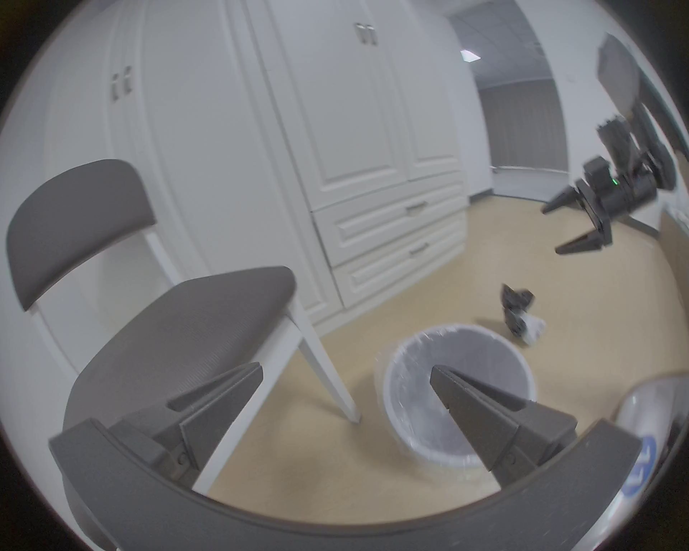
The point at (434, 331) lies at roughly 310 mm from the camera.
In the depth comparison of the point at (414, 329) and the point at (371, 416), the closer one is the point at (371, 416).
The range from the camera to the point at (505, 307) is 442 mm.
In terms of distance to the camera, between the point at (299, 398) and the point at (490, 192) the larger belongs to the point at (490, 192).
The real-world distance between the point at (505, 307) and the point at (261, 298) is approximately 630 mm.
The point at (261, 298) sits 165 mm from the camera.
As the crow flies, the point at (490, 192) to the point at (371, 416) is 2698 mm.
